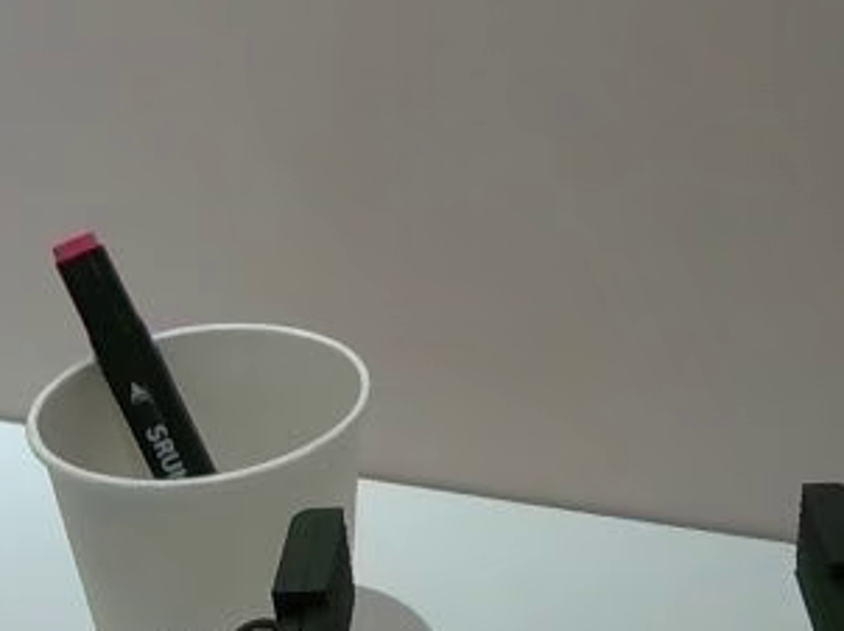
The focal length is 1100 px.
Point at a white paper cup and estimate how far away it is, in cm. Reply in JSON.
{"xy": [174, 554], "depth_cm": 27.2}
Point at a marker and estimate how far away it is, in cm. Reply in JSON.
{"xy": [129, 364], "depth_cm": 31.4}
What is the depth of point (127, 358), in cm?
31.4
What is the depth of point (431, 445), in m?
0.459
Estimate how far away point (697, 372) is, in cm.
41.4
